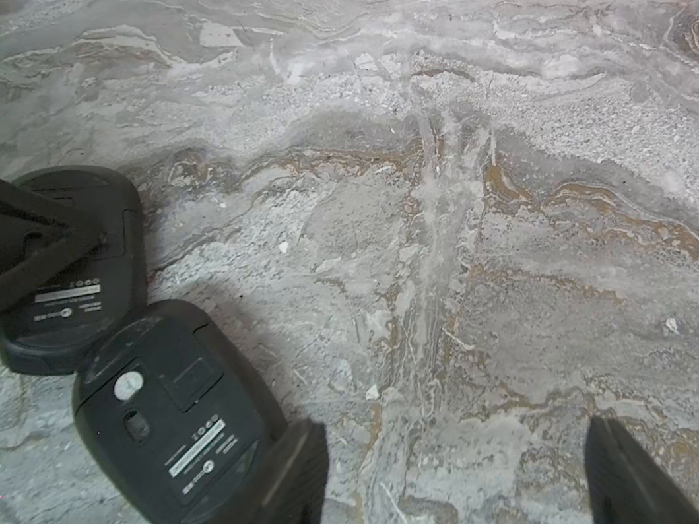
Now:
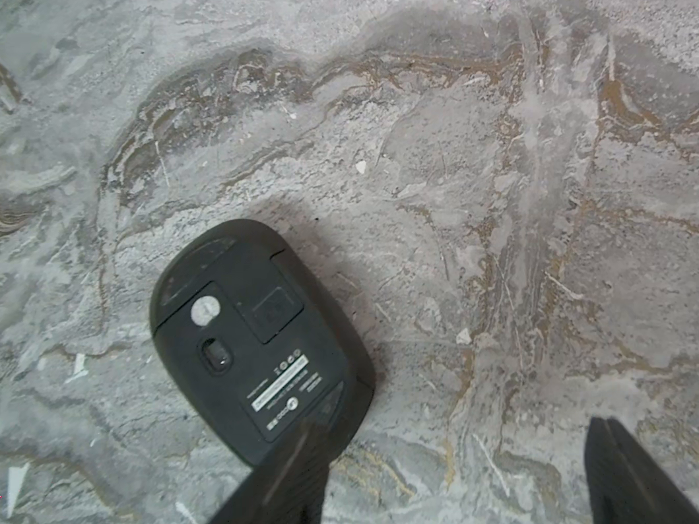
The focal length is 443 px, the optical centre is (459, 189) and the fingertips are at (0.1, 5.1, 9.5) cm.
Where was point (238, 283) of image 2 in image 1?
[162, 357]
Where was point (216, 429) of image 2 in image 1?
[135, 502]
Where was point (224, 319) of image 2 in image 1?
[146, 392]
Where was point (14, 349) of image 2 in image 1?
out of view
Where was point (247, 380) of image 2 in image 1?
[165, 448]
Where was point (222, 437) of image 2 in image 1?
[141, 510]
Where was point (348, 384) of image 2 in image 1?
[262, 443]
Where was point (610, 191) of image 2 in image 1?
[495, 255]
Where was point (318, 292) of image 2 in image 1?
[239, 362]
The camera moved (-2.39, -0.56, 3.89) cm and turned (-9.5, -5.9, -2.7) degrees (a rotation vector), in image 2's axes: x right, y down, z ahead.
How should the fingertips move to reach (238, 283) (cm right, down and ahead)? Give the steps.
Same point in image 1: (162, 357)
Lens distortion: small, but non-square pixels can throw off triangulation
Depth ≈ 17.2 cm
Right of the camera ≈ -8.6 cm
Down from the camera ≈ 3.4 cm
Offset = (right, down, depth) − fingertips = (-8.6, 3.4, 17.2) − (0.1, 5.1, 9.5) = (-8.7, -1.7, 7.7) cm
Between the fingers? no
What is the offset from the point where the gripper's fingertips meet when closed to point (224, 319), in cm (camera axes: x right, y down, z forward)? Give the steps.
Same point in image 1: (146, 392)
Lens distortion: small, but non-square pixels can throw off triangulation
Depth ≈ 16.9 cm
Right of the camera ≈ -8.9 cm
Down from the camera ≈ 4.6 cm
Offset = (right, down, depth) − fingertips = (-8.9, 4.6, 16.9) − (0.1, 5.1, 9.5) = (-9.0, -0.5, 7.4) cm
Between the fingers? no
